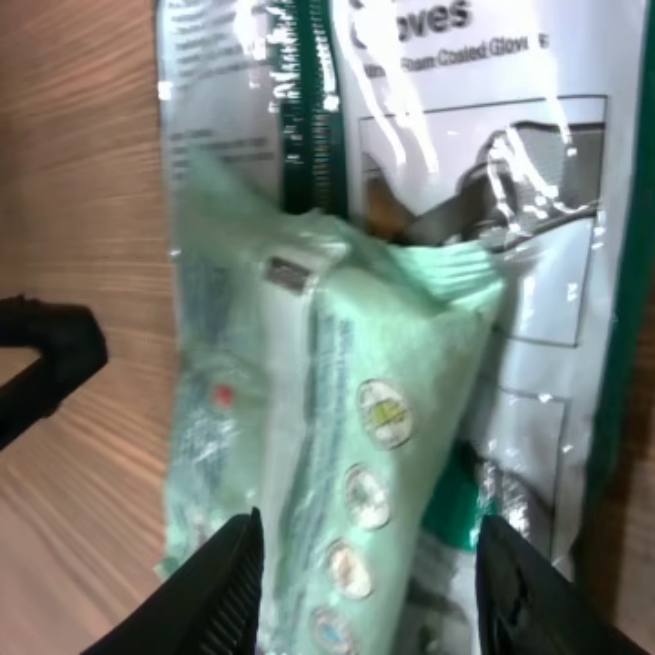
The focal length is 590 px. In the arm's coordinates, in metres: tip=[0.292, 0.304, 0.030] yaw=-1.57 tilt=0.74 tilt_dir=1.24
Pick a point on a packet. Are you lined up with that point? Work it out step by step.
Packet: pixel (335, 321)
Spot straight below the gripper: (428, 503)
Gap right in the picture ≈ -0.018 m
Gap up in the picture ≈ 0.033 m
Picture right, in the arm's axes = (cos(yaw), sin(yaw)) = (cos(-1.57), sin(-1.57)) = (0.001, -1.000)
Picture up, in the arm's axes = (-sin(yaw), cos(yaw)) = (1.000, 0.001)
Move = gap right × picture right + gap up × picture up = -0.018 × (0.001, -1.000) + 0.033 × (1.000, 0.001) = (0.033, 0.018) m
Target = tip + move = (0.292, 0.304) + (0.033, 0.018) = (0.325, 0.322) m
Distance to move = √(0.033² + 0.018²) = 0.038 m
Lined up (within 0.02 m)? 0.038 ≥ 0.02, so no
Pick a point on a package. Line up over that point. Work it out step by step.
Package: pixel (466, 120)
Spot straight below the gripper: (428, 503)
Gap right in the picture ≈ -0.001 m
Gap up in the picture ≈ 0.068 m
Picture right, in the arm's axes = (cos(yaw), sin(yaw)) = (cos(-1.57), sin(-1.57)) = (0.001, -1.000)
Picture up, in the arm's axes = (-sin(yaw), cos(yaw)) = (1.000, 0.001)
Move = gap right × picture right + gap up × picture up = -0.001 × (0.001, -1.000) + 0.068 × (1.000, 0.001) = (0.068, 0.001) m
Target = tip + move = (0.292, 0.304) + (0.068, 0.001) = (0.360, 0.305) m
Distance to move = √(0.068² + 0.001²) = 0.068 m
Already lined up (within 0.02 m)? 0.068 ≥ 0.02, so no
